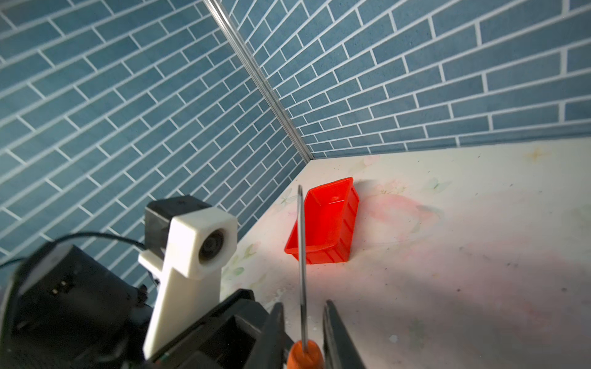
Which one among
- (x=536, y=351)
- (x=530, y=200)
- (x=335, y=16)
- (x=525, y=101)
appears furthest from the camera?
(x=335, y=16)

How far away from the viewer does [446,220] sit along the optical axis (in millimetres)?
361

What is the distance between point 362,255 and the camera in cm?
40.7

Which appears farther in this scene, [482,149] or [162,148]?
[162,148]

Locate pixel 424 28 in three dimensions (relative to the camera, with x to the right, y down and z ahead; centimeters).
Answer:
(23.5, -28.8, 39.0)

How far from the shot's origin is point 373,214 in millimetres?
467

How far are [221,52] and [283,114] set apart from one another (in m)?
0.285

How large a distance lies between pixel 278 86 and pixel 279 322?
0.802 meters

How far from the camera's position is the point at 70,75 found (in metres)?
0.508

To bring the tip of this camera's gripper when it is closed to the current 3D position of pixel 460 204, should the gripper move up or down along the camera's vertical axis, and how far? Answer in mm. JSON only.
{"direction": "up", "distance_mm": 28}

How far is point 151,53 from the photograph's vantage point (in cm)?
59.4

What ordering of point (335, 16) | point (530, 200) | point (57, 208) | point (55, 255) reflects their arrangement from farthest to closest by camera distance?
point (57, 208) → point (335, 16) → point (530, 200) → point (55, 255)

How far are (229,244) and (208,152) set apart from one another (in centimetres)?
65.6

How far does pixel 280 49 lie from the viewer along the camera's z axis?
25.34 inches

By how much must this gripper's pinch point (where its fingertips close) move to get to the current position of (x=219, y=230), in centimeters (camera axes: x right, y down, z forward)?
(-4.3, -3.0, 1.9)

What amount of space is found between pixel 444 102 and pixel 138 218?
840 mm

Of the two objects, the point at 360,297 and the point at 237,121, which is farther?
the point at 237,121

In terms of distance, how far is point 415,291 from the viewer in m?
0.309

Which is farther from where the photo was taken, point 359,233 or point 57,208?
point 57,208

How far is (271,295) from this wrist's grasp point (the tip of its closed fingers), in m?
0.414

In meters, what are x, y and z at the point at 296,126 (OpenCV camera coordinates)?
(-0.013, -0.249, 0.857)

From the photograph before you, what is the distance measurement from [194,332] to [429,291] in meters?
0.311

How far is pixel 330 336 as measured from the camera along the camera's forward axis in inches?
2.97

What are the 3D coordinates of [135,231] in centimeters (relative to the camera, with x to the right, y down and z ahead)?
(-47.8, 10.9, 60.1)

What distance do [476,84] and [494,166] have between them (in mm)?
151

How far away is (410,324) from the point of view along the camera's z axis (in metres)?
0.283

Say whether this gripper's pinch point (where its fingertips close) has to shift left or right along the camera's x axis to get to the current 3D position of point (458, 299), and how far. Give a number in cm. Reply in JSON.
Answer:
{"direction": "right", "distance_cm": 21.1}
